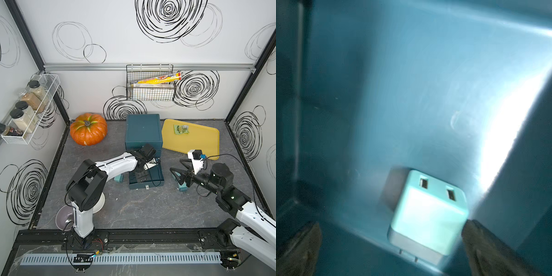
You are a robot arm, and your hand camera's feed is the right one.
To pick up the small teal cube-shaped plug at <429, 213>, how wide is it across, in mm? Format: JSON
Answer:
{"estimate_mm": 40}
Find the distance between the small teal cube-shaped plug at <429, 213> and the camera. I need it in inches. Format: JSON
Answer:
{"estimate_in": 3.6}
